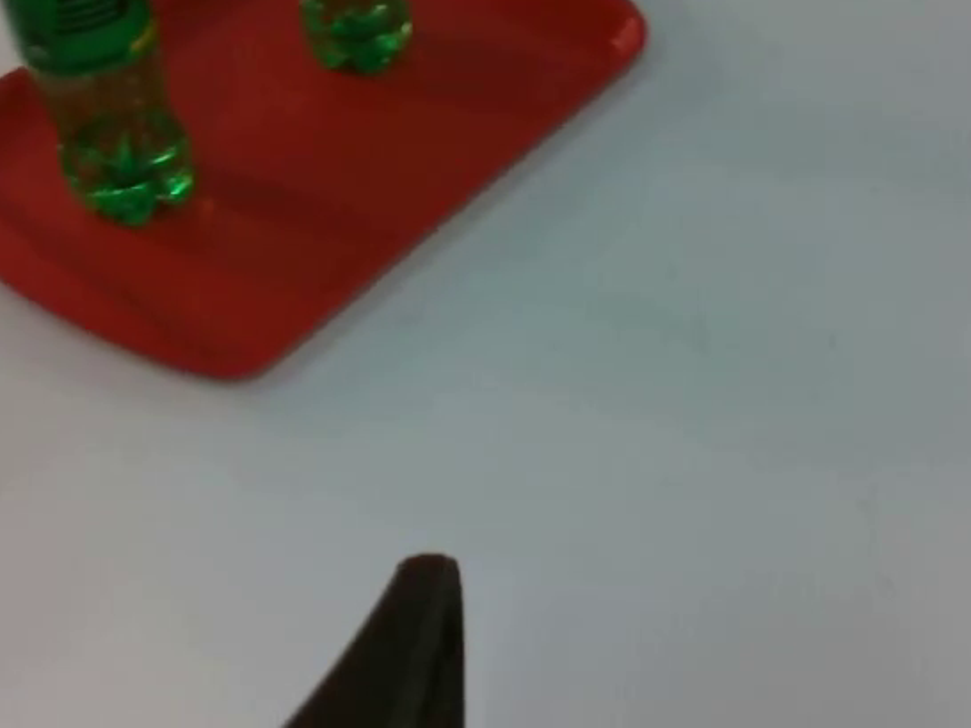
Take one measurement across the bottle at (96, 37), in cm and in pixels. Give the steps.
Real size: about 5.6 cm
Edges: (22, 57), (153, 23)
Size in the image = sqrt((153 - 22)^2 + (57 - 23)^2) = 135 px
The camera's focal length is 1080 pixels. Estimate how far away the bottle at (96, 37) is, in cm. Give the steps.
Distance = focal length * real size / size in the image = 1080 * 5.6 / 135 = 44.8 cm
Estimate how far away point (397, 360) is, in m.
0.488
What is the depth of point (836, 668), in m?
0.394
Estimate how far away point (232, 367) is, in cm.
47.6
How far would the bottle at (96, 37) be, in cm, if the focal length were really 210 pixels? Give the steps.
Distance = focal length * real size / size in the image = 210 * 5.6 / 135 = 8.7 cm
